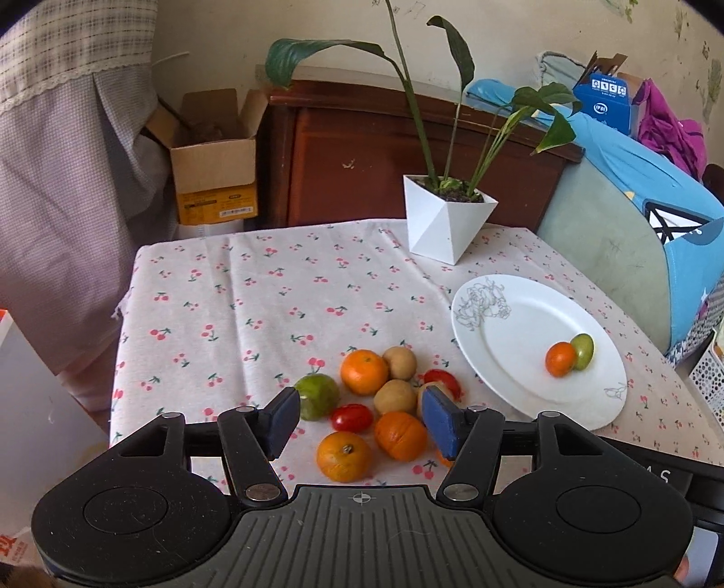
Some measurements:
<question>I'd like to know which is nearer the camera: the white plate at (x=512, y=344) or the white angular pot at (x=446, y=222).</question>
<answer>The white plate</answer>
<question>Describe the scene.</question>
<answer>A table with a patterned cloth holds a loose group of colourful round fruit or vegetables, a white plate with two small items on it, and a leafy plant in a white pot. Behind it are a dark wooden piece of furniture, boxes and some fabric. Black gripper fingers reach in from the bottom of the view.</answer>
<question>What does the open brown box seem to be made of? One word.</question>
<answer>Cardboard</answer>
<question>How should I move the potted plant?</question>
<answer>Hold the pot, keep it upright, and avoid the leaves.</answer>
